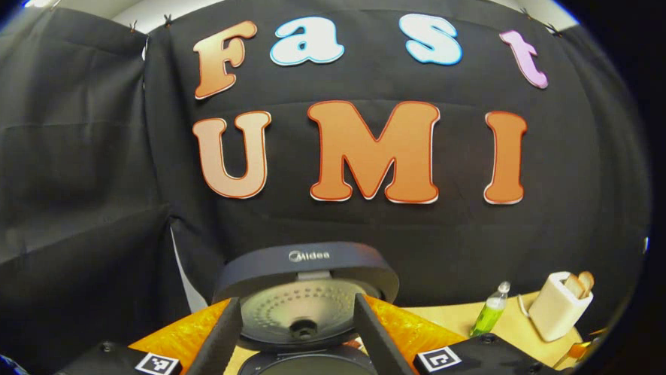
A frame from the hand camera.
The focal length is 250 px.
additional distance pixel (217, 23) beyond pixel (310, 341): 14.2 inches.
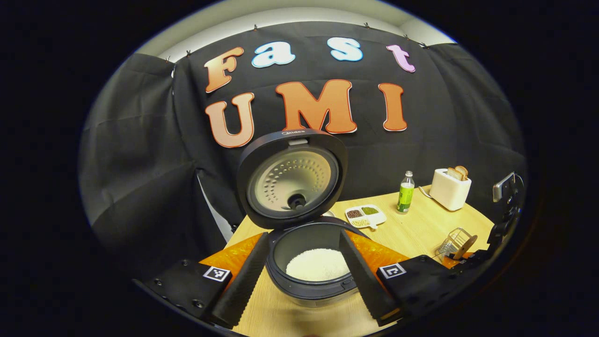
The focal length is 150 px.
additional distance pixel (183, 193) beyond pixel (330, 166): 15.1 inches.
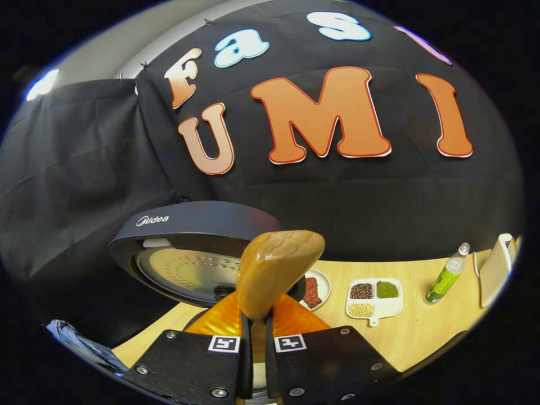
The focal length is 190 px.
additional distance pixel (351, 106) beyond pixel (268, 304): 11.2 inches.
